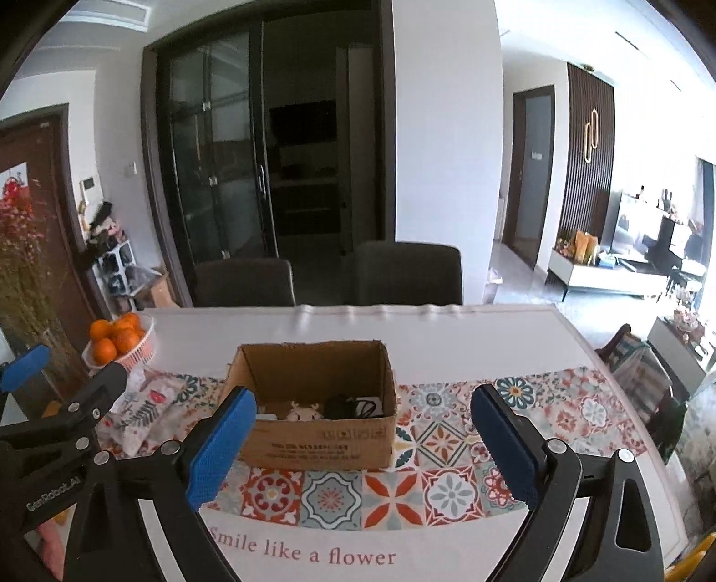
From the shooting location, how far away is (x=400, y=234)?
1544 mm

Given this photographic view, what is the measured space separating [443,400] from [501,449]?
18.02 inches

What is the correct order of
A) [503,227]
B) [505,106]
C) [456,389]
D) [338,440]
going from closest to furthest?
[338,440]
[456,389]
[505,106]
[503,227]

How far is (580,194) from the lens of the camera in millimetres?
1967

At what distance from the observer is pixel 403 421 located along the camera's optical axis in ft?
1.506

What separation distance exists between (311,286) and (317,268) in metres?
0.379

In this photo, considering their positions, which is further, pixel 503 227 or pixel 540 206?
pixel 503 227

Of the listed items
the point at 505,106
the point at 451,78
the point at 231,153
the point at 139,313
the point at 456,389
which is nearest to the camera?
the point at 456,389

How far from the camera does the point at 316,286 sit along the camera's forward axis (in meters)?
2.383

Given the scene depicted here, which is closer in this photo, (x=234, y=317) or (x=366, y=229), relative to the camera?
(x=234, y=317)

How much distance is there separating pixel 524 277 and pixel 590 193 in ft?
3.951

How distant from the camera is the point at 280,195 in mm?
3329

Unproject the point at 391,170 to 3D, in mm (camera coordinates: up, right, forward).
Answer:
(633, 171, 1371)

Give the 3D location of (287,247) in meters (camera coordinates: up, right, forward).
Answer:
(0.530, -0.836, 3.263)

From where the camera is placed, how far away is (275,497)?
330mm

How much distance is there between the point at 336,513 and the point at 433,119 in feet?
5.167

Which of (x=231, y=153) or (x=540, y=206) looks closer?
(x=231, y=153)

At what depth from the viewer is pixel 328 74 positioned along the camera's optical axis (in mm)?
2387

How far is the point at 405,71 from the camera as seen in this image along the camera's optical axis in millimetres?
1097

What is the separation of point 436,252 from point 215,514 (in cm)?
92.5

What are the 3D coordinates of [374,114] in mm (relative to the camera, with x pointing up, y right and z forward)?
(1036, 94, 1410)

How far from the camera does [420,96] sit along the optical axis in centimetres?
116.4

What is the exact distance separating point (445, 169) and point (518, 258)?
229.9cm
